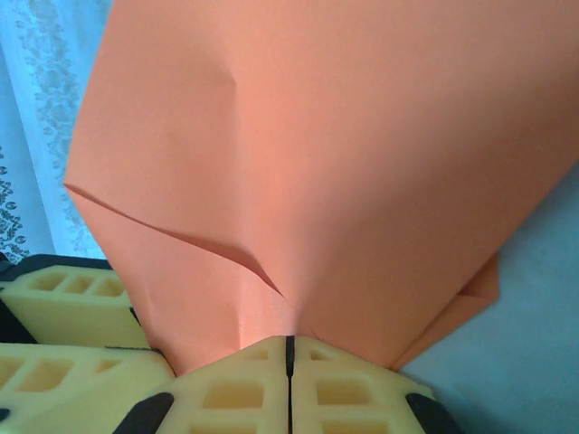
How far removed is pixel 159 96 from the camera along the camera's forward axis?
82 millimetres

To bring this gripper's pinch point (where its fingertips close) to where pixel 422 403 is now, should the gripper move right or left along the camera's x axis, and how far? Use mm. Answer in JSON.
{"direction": "right", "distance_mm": 22}

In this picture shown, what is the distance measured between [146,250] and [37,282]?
0.200ft

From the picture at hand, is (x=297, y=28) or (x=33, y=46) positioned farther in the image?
(x=33, y=46)

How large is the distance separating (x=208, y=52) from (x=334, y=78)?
32 mm

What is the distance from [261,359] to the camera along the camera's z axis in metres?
0.078

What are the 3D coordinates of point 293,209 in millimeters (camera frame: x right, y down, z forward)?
(1, -2, 73)

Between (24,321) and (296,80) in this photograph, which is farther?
(24,321)

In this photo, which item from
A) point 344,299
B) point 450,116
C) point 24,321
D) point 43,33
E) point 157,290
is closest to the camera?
point 450,116

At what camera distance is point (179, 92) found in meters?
0.081

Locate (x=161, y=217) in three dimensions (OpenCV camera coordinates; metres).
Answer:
(-0.033, -0.001, 0.092)

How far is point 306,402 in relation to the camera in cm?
6.1

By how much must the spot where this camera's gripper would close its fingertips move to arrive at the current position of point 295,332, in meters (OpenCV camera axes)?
(0.001, -0.007, -0.004)

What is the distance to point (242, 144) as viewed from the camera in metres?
0.081

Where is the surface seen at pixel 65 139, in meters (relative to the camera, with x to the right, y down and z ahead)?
(-0.192, -0.070, 0.303)

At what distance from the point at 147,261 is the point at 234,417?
0.178ft

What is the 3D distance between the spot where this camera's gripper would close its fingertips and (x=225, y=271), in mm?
28

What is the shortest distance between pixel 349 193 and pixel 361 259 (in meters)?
0.013

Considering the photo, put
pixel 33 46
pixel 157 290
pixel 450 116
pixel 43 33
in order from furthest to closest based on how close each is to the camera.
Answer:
pixel 33 46 → pixel 43 33 → pixel 157 290 → pixel 450 116

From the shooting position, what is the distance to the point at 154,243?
0.313 feet

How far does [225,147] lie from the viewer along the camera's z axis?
0.083 m

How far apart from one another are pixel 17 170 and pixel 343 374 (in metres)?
0.710

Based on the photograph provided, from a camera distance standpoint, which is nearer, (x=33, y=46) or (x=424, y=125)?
(x=424, y=125)

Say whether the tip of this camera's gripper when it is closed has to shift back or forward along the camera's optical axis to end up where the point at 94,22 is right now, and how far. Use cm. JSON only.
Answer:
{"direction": "forward", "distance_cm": 8.0}

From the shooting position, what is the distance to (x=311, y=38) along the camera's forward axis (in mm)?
64

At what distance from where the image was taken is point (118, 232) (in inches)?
3.78

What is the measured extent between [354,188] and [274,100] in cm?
2.5
